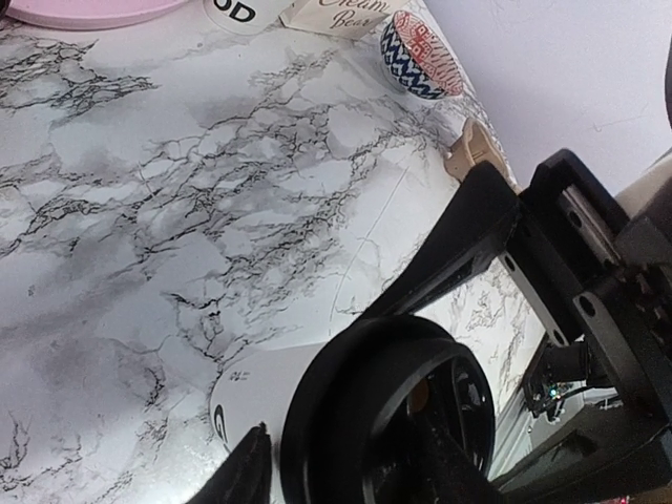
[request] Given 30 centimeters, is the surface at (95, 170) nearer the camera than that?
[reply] Yes
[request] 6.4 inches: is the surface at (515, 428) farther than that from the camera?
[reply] Yes
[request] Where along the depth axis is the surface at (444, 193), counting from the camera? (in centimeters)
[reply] That's 37.7 centimeters.
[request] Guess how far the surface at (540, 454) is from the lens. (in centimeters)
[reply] 11.5 centimeters, roughly.
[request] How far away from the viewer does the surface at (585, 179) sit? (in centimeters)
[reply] It's roughly 9.6 centimeters from the lens.
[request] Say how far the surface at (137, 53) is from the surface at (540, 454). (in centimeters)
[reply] I'd say 31.4 centimeters.
